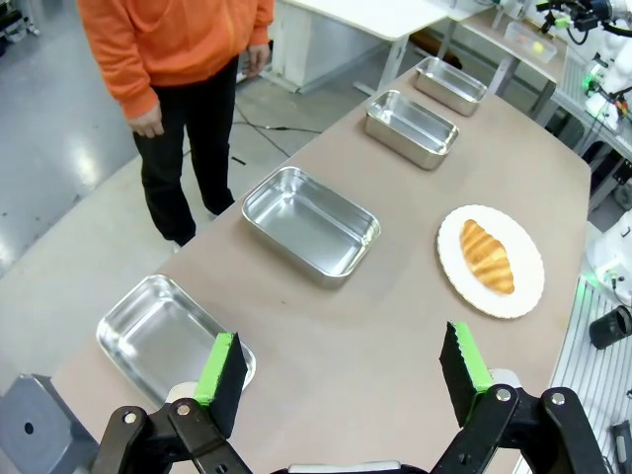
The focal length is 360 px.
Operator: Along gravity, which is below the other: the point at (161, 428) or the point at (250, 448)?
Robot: The one that's lower is the point at (250, 448).
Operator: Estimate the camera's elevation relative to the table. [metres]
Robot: The lens's height over the table is 0.462 meters.
